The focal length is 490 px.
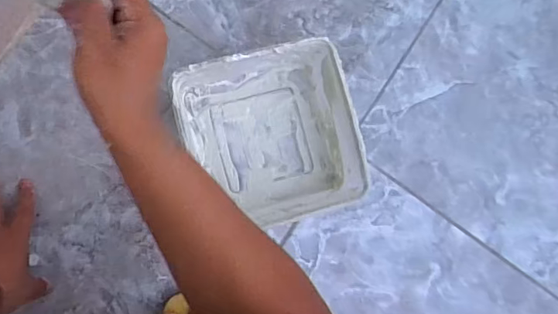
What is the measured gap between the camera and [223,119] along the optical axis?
1.940 ft

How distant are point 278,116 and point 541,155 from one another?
0.363m

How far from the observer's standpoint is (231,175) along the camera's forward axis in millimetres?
588

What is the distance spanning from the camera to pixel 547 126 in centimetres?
69.7

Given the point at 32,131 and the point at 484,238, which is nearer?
the point at 32,131

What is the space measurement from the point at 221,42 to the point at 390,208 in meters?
0.300

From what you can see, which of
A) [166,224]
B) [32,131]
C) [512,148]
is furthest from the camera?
[512,148]

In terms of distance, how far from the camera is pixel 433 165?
25.92 inches

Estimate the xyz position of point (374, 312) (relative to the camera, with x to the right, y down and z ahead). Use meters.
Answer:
(0.114, 0.190, 0.622)

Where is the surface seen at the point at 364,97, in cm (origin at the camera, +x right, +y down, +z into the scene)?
(10.7, -7.7, 63.1)

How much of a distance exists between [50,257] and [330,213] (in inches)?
13.36

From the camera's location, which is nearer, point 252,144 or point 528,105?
point 252,144

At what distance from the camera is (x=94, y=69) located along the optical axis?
35.6 cm

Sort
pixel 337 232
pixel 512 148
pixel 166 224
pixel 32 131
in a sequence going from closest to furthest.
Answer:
pixel 166 224
pixel 32 131
pixel 337 232
pixel 512 148

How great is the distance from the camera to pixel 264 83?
601 millimetres

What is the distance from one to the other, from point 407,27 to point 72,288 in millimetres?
528

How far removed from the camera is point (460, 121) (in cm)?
67.0

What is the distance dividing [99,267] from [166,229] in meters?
0.234

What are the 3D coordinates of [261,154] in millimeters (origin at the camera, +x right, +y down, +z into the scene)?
(-24, -4, 598)

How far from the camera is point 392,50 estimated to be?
2.096 feet

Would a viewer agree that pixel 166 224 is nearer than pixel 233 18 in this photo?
Yes

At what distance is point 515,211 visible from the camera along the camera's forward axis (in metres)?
0.685

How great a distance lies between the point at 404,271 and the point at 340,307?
0.095 metres
